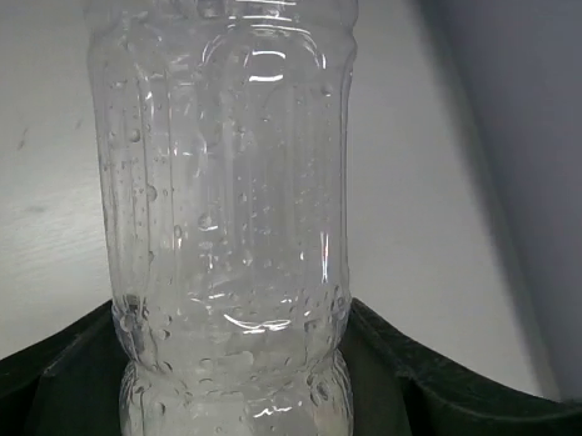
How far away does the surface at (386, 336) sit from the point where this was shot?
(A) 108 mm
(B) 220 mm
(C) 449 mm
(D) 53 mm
A
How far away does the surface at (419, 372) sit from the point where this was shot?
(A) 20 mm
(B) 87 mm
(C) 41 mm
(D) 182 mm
B
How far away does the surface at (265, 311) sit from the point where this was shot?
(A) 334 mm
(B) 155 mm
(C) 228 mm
B
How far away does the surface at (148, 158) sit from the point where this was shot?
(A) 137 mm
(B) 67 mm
A
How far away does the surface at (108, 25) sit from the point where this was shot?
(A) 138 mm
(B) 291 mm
A
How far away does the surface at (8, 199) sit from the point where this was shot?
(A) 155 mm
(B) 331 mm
B
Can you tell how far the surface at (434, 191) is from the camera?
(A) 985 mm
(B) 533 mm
B
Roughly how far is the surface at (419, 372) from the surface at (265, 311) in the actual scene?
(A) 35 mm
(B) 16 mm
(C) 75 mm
C
